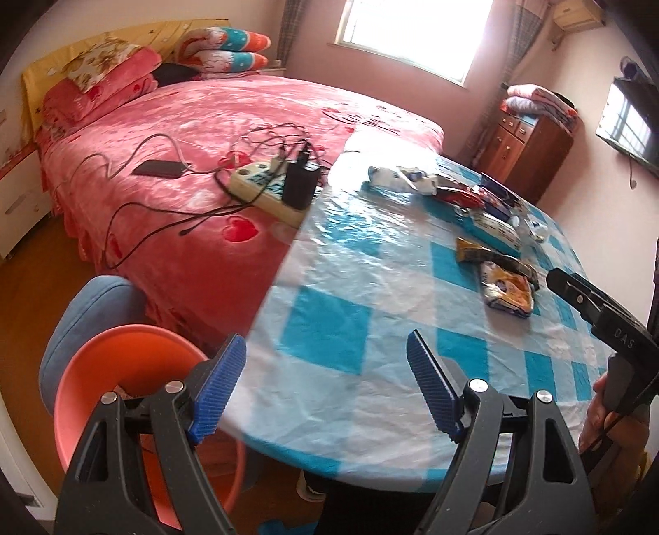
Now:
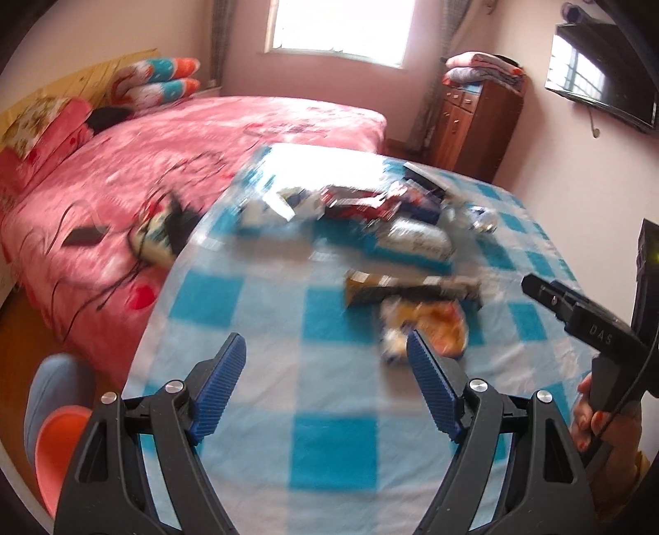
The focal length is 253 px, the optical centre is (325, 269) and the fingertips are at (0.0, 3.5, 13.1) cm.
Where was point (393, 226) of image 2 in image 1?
[483, 215]
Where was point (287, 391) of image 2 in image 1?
[429, 311]
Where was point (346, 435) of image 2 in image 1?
[469, 350]
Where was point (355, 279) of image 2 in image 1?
[465, 241]
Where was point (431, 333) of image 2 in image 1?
[513, 292]
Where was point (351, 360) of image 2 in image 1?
[466, 298]
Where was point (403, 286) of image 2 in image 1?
[497, 255]
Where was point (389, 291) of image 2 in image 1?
[487, 257]
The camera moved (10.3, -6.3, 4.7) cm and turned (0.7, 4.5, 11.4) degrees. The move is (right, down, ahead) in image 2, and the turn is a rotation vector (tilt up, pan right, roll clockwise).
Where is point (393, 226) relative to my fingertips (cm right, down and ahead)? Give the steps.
Match in image 1: (483, 215)
Lens distortion: too large to triangulate
Depth ≈ 26.0 cm
Right of the camera = (x - centre x) × depth / focal length = (393 - 325) × 26.0 / 253 = 7.0 cm
Down from the camera = (y - centre y) × depth / focal length = (226 - 269) × 26.0 / 253 = -4.4 cm
From the fingertips = (right, down, depth) - fingertips = (7.0, -4.4, 26.0) - (0.0, 3.5, 13.1) = (7.0, -7.9, 12.9) cm
Between the fingers? no
